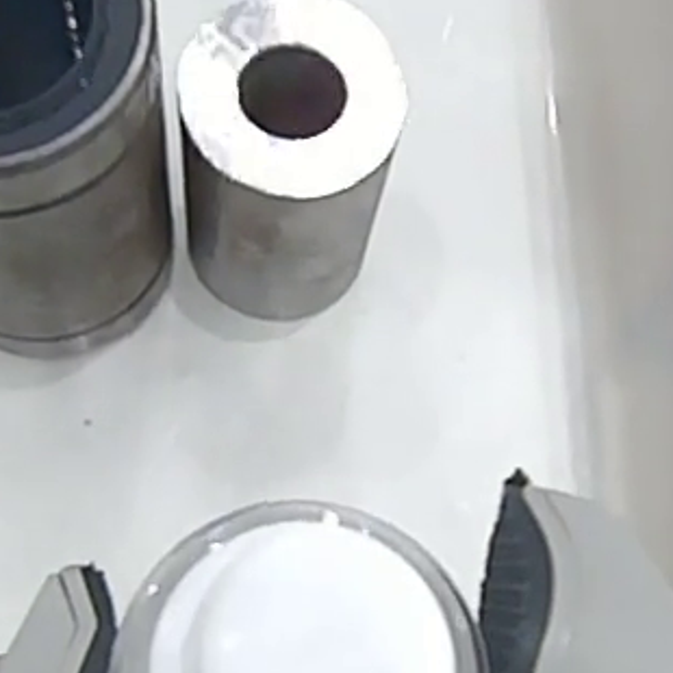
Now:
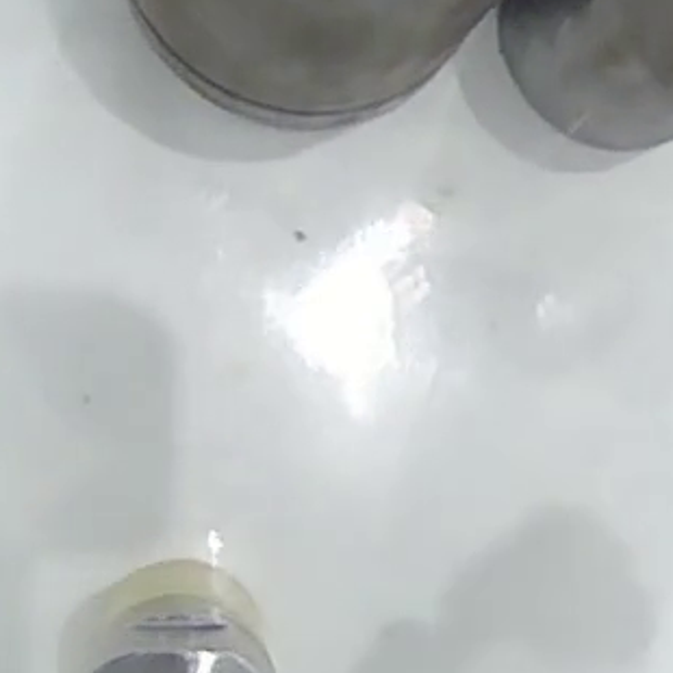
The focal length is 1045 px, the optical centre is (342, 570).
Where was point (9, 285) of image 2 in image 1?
out of view
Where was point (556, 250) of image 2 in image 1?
[274, 394]
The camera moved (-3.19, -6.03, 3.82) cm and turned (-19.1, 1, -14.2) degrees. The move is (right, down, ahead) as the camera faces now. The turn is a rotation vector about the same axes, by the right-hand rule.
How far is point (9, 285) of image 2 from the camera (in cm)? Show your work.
In image 1: out of view, so can't triangulate
Estimated depth ~ 14.6 cm
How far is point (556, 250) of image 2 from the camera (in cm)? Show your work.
In image 1: (274, 394)
Lens distortion: small
With the camera's turn undone = (274, 394) rotated by (19.1, -1, 14.2) degrees = (344, -14)
Shift in y = -14 - 250 = -264 px
Pixels from centre = -14 - 570 = -584 px
Depth = (focal length * move down - pixels from centre * move ahead) / shift = (1045 * (-6.03) - (-584) * 3.82) / (-264) = (-6301.35 - (-2230.88)) / (-264) = -4070.47 / (-264) = 15.4 cm
